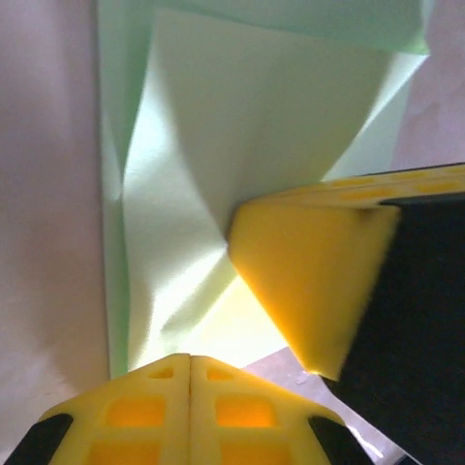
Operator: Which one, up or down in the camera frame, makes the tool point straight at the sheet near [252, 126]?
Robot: Up.
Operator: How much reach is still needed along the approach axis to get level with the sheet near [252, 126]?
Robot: 19mm.
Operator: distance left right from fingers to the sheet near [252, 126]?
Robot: 14mm to the right.
